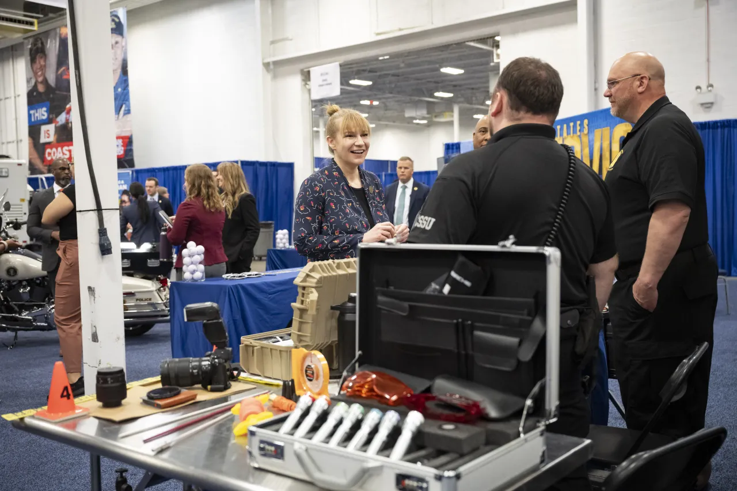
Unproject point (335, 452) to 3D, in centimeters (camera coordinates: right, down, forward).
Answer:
(-5, 32, 105)

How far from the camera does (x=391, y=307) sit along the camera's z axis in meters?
1.38

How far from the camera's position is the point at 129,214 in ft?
27.1

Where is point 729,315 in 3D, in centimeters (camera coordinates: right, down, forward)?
(359, 70, 680)

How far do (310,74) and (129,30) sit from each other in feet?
15.7

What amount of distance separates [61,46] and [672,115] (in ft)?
43.1

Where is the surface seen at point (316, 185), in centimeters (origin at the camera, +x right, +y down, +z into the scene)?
(-19, -22, 248)

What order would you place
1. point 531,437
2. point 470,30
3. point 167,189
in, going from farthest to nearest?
point 167,189
point 470,30
point 531,437

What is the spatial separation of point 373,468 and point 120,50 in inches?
480

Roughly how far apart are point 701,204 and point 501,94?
3.82ft

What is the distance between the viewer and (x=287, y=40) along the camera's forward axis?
11414 millimetres

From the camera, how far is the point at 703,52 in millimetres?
7352

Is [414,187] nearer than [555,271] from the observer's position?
No

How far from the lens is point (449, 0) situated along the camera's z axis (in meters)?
9.35

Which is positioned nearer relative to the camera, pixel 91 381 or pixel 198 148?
pixel 91 381

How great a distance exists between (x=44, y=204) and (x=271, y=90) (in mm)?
7110

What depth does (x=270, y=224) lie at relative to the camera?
7.85 meters

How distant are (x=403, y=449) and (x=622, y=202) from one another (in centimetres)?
159

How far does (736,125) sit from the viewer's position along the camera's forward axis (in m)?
7.35

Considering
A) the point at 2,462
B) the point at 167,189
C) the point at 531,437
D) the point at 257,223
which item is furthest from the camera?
the point at 167,189

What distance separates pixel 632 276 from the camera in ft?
7.56

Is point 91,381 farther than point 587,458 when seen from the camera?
Yes

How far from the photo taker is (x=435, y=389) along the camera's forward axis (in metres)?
1.27
